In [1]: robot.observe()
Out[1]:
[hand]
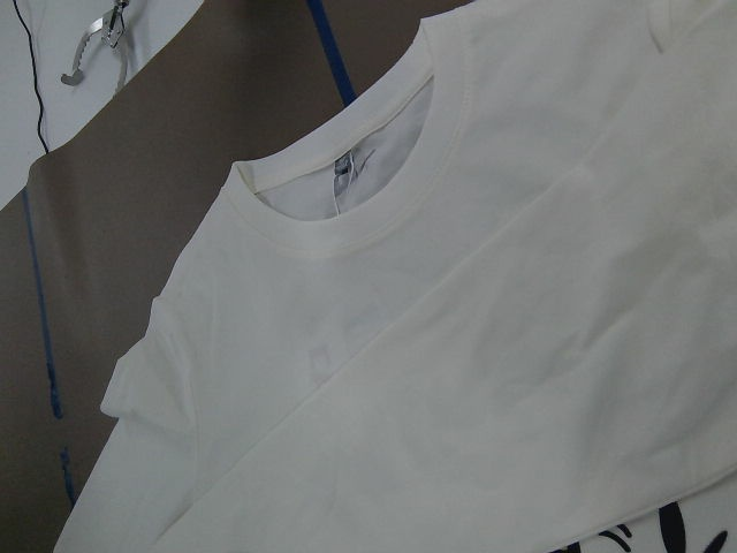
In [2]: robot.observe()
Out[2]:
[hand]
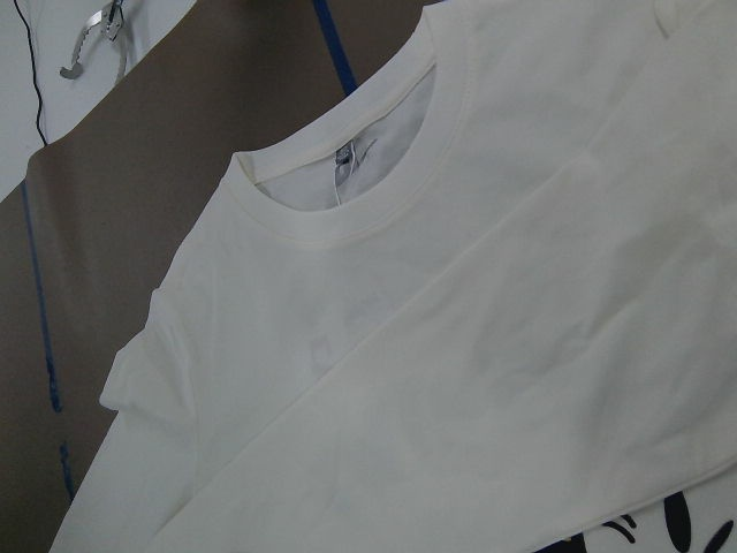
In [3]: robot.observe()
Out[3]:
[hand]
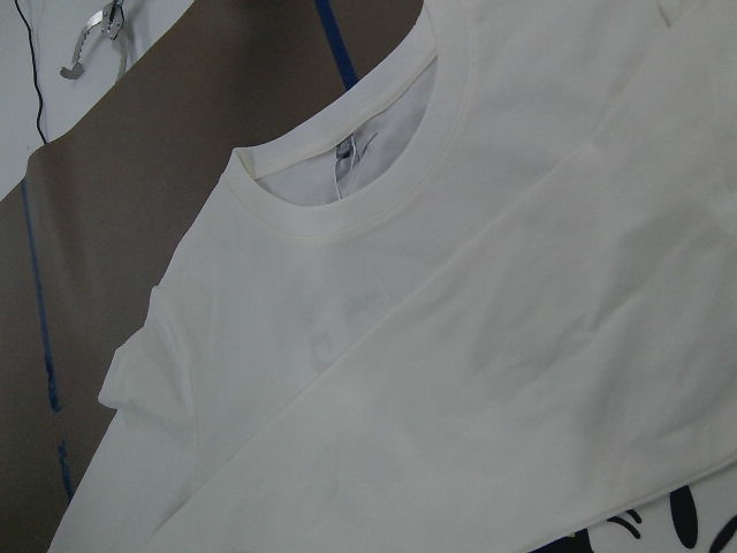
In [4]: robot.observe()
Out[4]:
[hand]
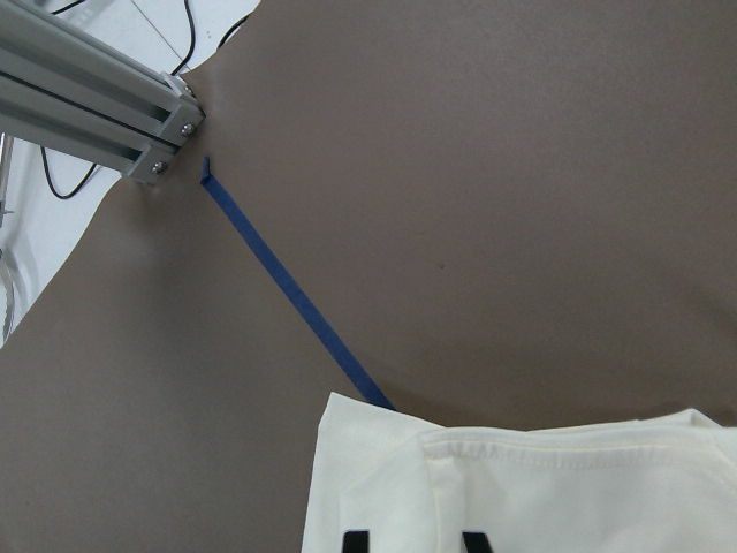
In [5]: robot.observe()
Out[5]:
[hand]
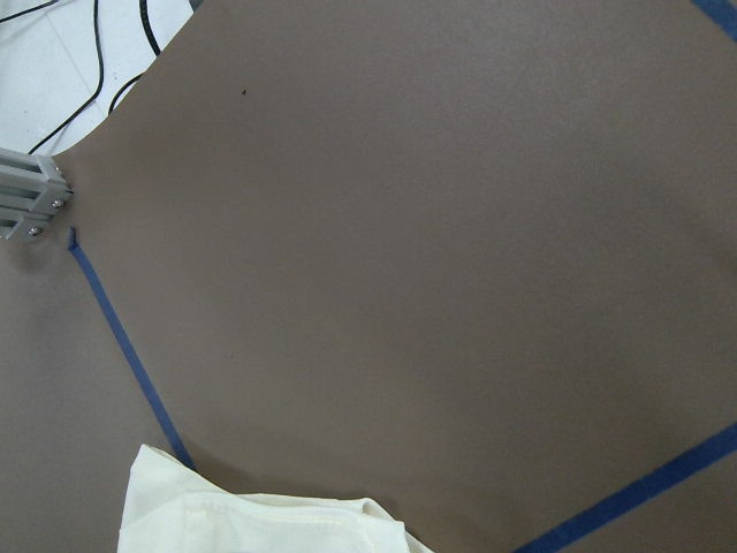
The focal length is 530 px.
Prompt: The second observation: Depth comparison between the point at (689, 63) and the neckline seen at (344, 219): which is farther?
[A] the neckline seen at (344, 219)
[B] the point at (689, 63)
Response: [A] the neckline seen at (344, 219)

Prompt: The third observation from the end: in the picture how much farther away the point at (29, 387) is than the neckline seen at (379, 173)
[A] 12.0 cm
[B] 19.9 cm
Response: [B] 19.9 cm

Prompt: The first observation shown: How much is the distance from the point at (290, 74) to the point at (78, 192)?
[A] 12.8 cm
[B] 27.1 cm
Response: [B] 27.1 cm

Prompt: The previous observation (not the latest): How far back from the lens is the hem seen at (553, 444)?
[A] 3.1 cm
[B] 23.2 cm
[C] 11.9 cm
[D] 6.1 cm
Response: [B] 23.2 cm

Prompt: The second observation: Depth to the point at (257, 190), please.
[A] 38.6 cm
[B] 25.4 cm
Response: [A] 38.6 cm

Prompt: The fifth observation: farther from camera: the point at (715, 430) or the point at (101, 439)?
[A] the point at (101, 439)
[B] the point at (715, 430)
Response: [A] the point at (101, 439)

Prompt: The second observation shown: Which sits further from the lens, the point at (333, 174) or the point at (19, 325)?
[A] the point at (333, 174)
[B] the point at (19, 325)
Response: [B] the point at (19, 325)

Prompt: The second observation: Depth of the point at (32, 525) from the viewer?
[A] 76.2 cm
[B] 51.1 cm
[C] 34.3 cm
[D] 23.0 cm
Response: [B] 51.1 cm

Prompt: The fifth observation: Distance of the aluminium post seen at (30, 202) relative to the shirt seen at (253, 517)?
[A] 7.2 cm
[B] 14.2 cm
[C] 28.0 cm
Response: [C] 28.0 cm

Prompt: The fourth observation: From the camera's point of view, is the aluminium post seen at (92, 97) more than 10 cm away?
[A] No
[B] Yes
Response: [B] Yes

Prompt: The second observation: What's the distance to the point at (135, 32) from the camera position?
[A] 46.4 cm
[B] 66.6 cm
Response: [B] 66.6 cm

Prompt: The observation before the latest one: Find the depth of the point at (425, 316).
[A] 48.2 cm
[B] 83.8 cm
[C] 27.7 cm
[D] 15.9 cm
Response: [C] 27.7 cm

